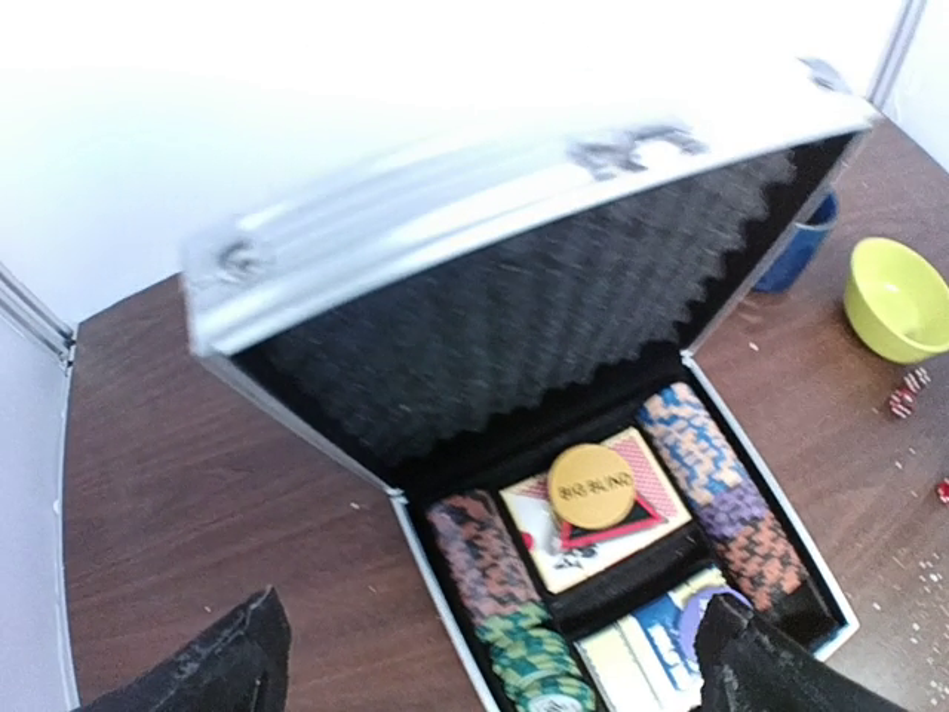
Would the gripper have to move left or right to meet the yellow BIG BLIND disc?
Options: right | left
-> right
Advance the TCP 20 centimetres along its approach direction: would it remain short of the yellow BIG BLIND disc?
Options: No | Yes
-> No
